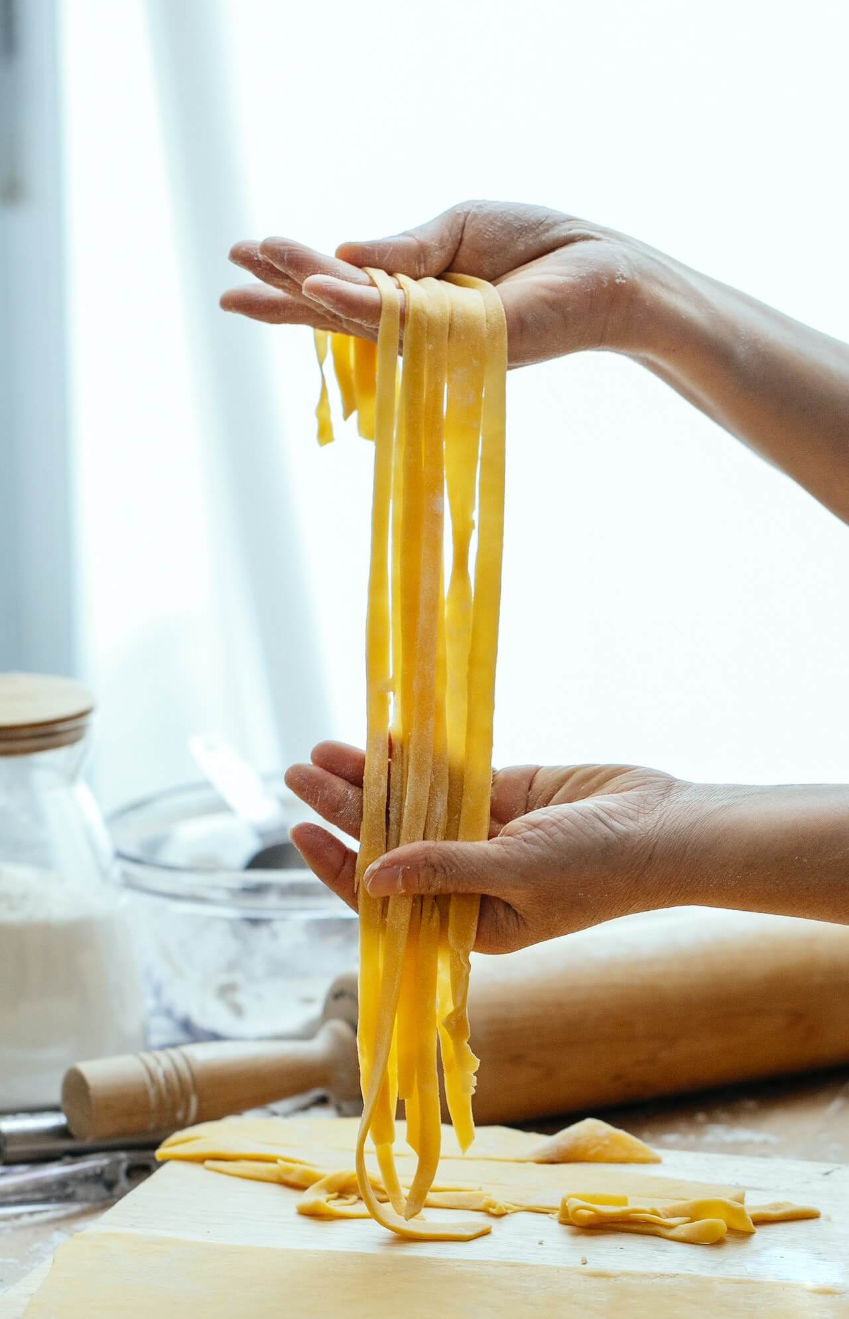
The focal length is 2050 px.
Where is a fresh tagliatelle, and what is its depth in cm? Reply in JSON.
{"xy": [427, 698], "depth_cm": 75.6}
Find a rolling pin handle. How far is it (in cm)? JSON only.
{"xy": [205, 1081], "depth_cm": 87.4}
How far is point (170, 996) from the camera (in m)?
0.99
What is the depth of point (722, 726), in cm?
122.5
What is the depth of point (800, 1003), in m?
0.94
